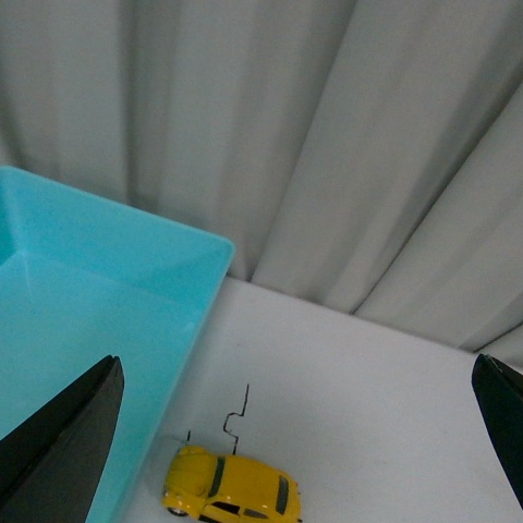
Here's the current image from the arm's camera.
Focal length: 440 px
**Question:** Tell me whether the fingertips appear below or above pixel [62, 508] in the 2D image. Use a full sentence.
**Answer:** The fingertips appear above pixel [62, 508] in the 2D image.

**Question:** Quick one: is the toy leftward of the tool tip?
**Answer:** yep

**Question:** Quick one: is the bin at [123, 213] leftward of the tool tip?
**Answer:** yep

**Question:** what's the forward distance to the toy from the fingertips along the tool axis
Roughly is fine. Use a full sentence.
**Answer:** Counting only the direction the gripper points, the toy is ahead of the jaw tips by 0.11 m.

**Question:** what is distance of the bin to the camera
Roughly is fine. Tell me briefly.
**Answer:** The bin sits 0.40 m from the camera.

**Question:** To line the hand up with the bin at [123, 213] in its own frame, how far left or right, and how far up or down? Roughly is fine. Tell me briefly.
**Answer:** Move 0.13 m to the left and 0.09 m down.

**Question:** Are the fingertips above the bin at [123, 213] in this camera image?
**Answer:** Nope.

